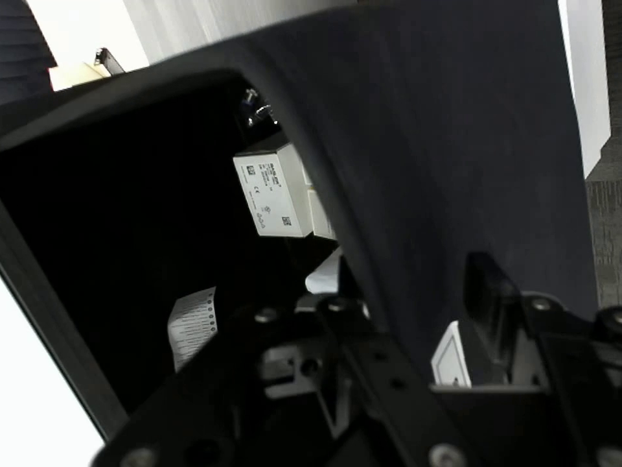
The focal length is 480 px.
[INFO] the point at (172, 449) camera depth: 80 mm
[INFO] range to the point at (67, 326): 286 mm
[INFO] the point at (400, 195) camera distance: 166 mm
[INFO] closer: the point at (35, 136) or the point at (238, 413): the point at (238, 413)
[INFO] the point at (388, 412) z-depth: 79 mm
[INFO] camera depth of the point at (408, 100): 175 mm
